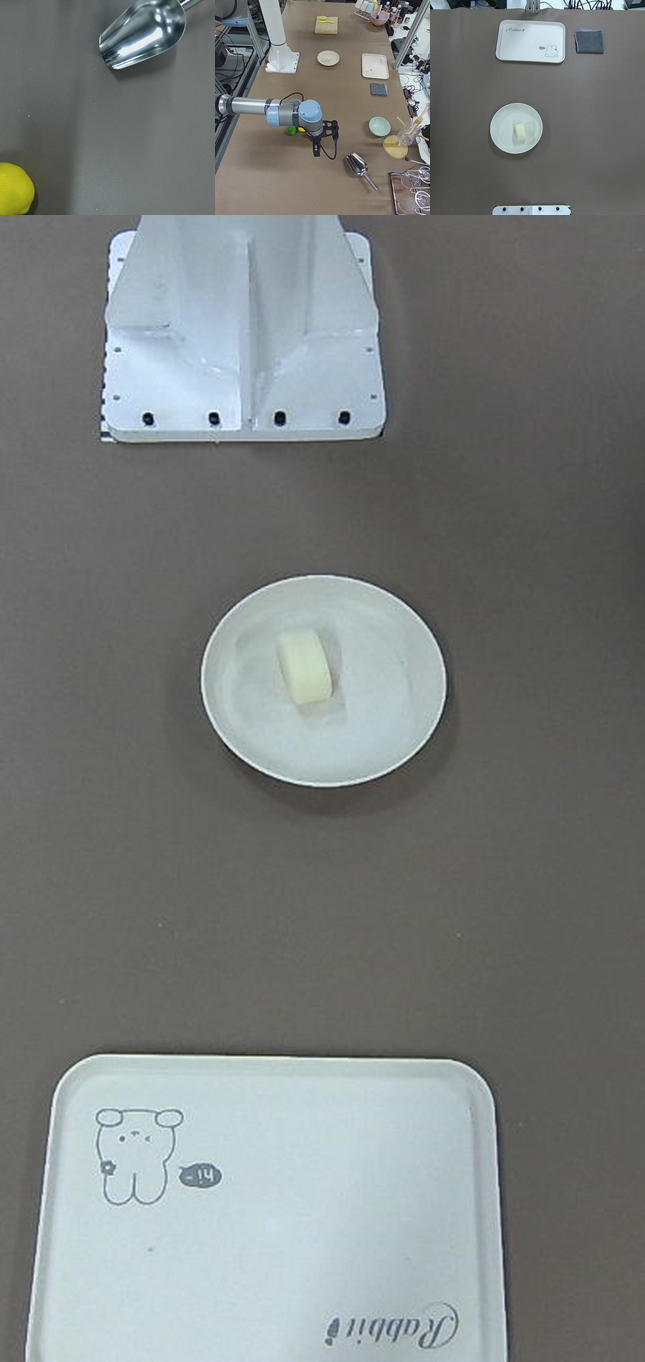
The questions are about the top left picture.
Checking: how far is the metal scoop at pixel column 144, row 33 from my camera right now?
(A) 34cm (B) 16cm
(A)
Pixel column 167, row 44 is how far from the camera?
(A) 145cm (B) 300cm (C) 34cm (D) 70cm
(C)
Based on this photo, what's the distance between the metal scoop at pixel column 144, row 33 and pixel column 167, row 44?
(A) 2cm (B) 4cm
(B)
distance from camera to pixel column 136, row 71?
(A) 76cm (B) 18cm (C) 37cm
(C)
What depth would a depth sensor at the camera report for pixel column 213, row 117?
(A) 78cm (B) 360cm (C) 37cm (D) 168cm
(C)
Is pixel column 77, row 194 in excess of 80cm from the lens?
(A) No (B) Yes
(A)
Camera distance of pixel column 158, row 80?
(A) 37cm (B) 20cm
(A)
What's the depth to pixel column 117, row 106?
(A) 22cm (B) 37cm
(B)
